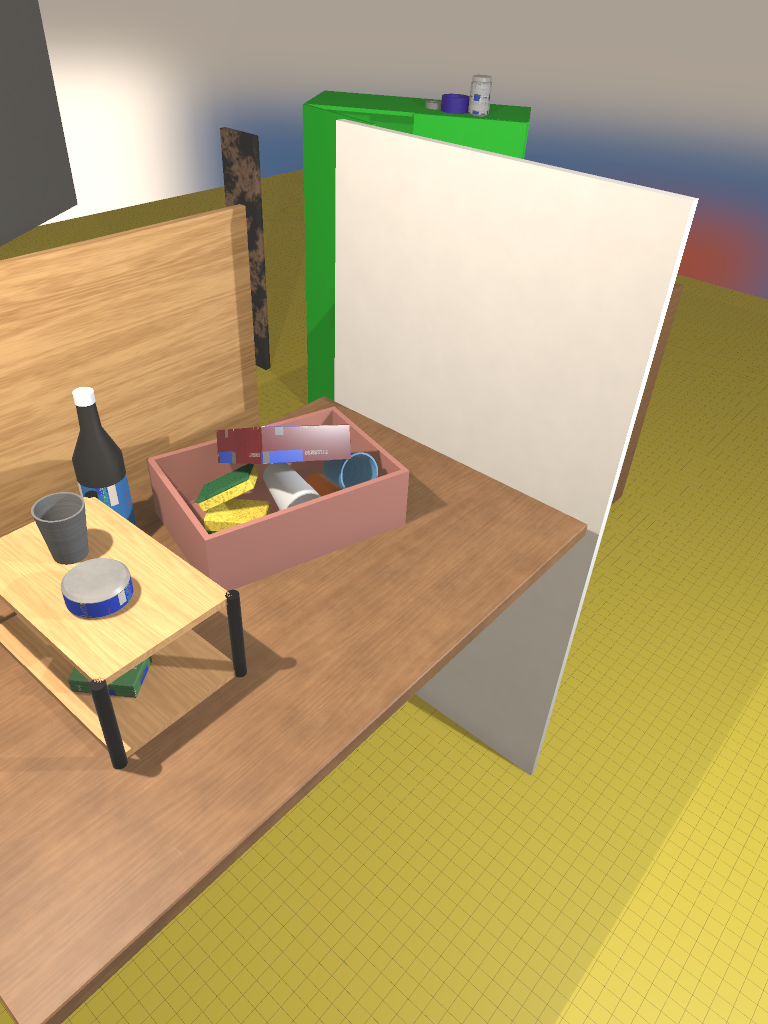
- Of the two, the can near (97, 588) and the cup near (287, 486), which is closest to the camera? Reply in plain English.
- Depth-wise, of the can near (97, 588) and the cup near (287, 486), the nearer is the can.
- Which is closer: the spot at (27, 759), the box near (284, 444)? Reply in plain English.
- In the comparison between the spot at (27, 759) and the box near (284, 444), the closer to the camera is the spot at (27, 759).
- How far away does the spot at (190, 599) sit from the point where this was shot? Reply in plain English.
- Along the camera's viewing axis, the spot at (190, 599) is 0.99 m out.
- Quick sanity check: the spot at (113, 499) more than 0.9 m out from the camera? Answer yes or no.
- Yes.
